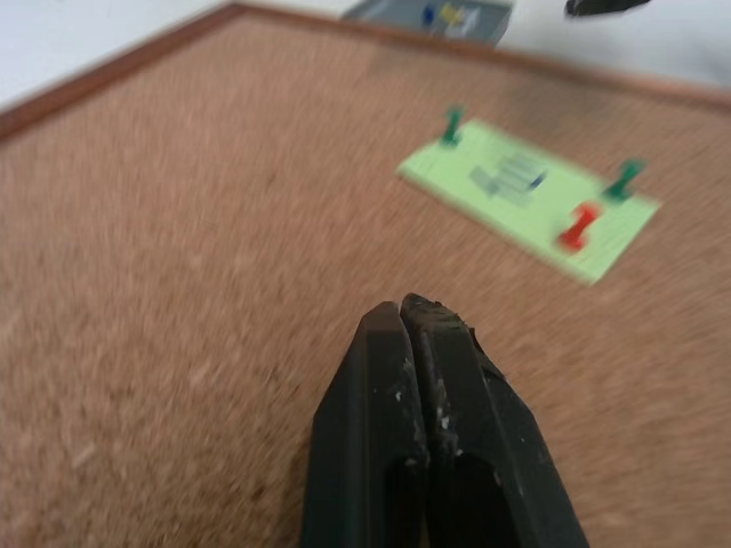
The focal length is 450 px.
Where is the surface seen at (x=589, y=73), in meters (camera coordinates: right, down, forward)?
(0.108, -0.098, 0.215)

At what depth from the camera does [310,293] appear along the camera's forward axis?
11.7 centimetres

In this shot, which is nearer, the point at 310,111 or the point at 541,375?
the point at 541,375

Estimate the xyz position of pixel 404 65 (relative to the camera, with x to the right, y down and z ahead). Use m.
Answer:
(0.019, -0.104, 0.220)

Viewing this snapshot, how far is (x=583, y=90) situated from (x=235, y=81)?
6.25 inches

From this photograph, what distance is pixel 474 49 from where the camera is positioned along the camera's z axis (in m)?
0.229

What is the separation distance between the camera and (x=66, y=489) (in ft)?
0.276

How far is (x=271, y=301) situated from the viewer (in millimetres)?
115

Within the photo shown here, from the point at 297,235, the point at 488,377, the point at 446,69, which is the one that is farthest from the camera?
the point at 446,69

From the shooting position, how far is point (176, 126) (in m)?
0.172

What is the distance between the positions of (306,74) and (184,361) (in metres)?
0.156

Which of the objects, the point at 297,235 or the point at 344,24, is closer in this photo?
the point at 297,235

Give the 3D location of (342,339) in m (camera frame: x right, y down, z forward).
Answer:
(-0.006, 0.015, 0.108)

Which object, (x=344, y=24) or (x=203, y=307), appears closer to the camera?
(x=203, y=307)

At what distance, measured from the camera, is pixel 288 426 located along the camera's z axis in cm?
9.3

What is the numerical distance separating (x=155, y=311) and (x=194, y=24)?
0.652 feet

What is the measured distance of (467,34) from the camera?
0.898 ft

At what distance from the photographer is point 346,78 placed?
20.7cm

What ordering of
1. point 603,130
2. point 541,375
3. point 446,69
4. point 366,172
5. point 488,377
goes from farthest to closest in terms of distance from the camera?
1. point 446,69
2. point 603,130
3. point 366,172
4. point 541,375
5. point 488,377

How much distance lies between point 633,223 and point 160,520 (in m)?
0.149

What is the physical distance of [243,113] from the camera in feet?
0.593

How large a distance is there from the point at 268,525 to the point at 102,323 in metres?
0.064

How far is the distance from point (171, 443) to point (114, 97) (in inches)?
6.28
